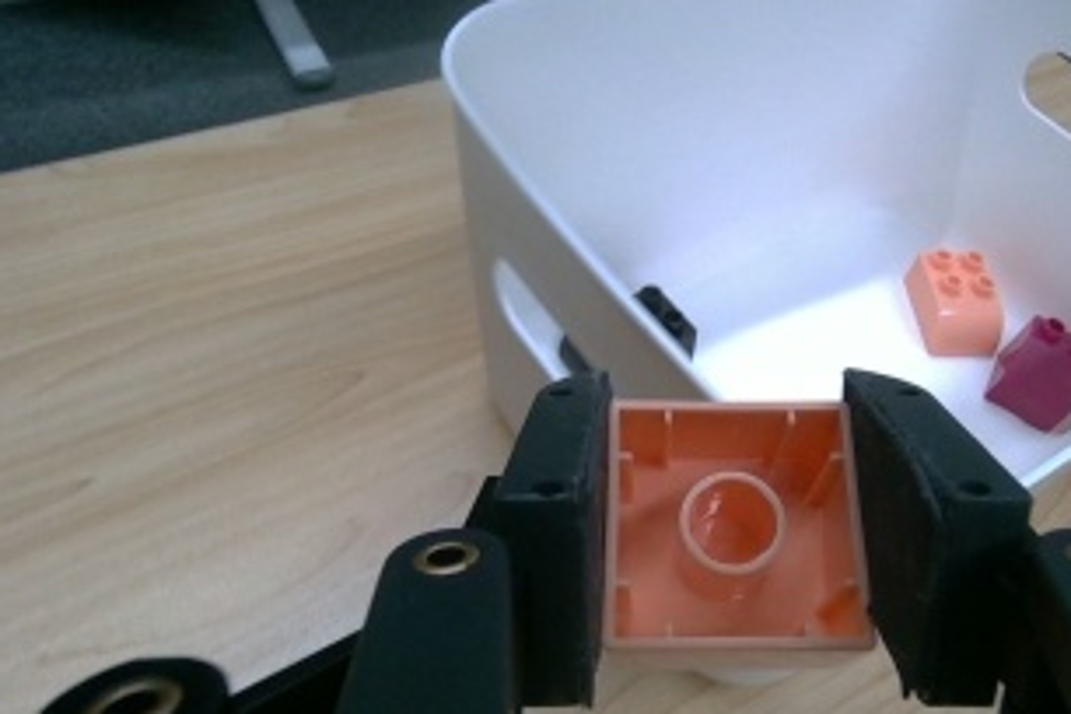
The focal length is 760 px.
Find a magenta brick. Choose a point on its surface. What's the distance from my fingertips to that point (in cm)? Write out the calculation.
Where the fingertips would meet: pixel (716, 443), depth ≈ 11.4 cm
Magenta brick: pixel (1044, 365), depth ≈ 31.9 cm
Ahead = object depth - fingertip depth = 31.9 - 11.4 = 20.5 cm
Right of the fingertips ≈ 15.6 cm
Down from the fingertips ≈ -1.9 cm
Straight-line distance = sqrt(ahead^2 + right^2 + down^2) = sqrt(20.5^2 + 15.6^2 + (-1.9)^2) = 25.8 cm
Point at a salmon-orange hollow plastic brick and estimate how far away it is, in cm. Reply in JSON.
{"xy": [953, 285], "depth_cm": 34.2}
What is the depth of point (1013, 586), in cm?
7.4
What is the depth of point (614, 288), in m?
0.150
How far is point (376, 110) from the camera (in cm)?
40.0
